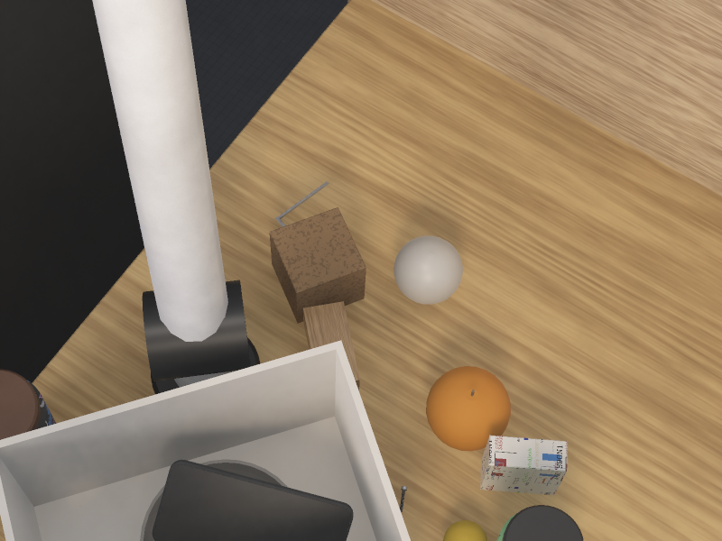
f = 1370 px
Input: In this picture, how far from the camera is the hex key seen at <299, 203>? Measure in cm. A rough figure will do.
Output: It's 139 centimetres away.
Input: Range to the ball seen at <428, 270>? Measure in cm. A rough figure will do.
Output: I'd estimate 129 centimetres.
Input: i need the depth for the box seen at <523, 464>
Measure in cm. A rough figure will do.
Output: 120 centimetres, roughly.
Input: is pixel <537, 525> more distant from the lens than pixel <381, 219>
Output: No
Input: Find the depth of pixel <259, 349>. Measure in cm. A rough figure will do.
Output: Pixel <259, 349> sits about 132 centimetres away.
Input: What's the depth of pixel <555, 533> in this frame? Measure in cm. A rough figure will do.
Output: It's 110 centimetres away.
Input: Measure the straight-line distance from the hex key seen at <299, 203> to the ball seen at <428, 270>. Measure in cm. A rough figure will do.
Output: My estimate is 17 centimetres.
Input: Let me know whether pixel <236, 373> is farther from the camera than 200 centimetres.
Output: No
